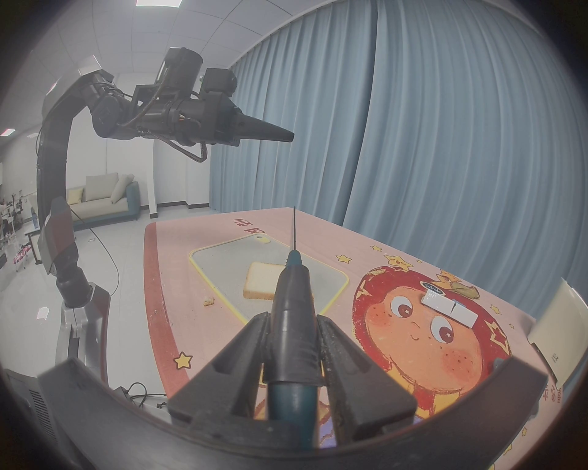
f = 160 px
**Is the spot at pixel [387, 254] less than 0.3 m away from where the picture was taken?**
no

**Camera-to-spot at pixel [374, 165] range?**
~0.88 m

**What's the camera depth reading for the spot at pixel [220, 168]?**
~2.54 m

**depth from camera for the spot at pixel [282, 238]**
~0.41 m

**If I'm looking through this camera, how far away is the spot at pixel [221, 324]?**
~0.16 m

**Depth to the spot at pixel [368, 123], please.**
~0.80 m

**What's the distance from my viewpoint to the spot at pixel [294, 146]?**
~1.32 m

